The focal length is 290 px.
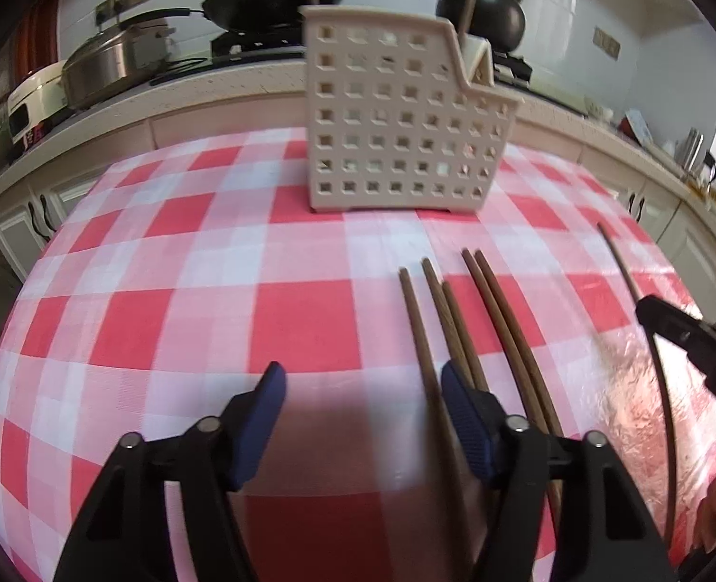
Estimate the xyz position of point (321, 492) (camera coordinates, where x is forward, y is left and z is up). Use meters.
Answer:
(0.098, 0.015, -0.082)

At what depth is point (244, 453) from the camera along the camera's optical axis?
0.222 feet

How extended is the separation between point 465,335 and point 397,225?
0.326 ft

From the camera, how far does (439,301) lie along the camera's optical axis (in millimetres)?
161

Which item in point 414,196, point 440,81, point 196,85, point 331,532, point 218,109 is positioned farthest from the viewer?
point 218,109

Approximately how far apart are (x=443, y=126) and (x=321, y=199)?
10.0cm

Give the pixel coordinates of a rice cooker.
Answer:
(42, 102)

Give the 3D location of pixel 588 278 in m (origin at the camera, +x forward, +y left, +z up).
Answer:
(0.191, -0.194, 0.011)

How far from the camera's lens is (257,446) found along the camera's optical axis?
0.252 ft

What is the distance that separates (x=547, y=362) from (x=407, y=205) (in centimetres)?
14.9

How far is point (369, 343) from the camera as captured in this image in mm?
145

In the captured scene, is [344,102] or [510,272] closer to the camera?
[344,102]

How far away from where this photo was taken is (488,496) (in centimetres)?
9.6

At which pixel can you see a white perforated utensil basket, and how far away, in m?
[398, 123], 0.163 m

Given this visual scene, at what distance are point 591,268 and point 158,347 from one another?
1.085 feet

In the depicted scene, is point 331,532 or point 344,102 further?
point 344,102

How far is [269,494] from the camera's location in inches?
3.73

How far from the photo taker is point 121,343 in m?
0.131

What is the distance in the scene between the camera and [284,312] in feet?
0.507
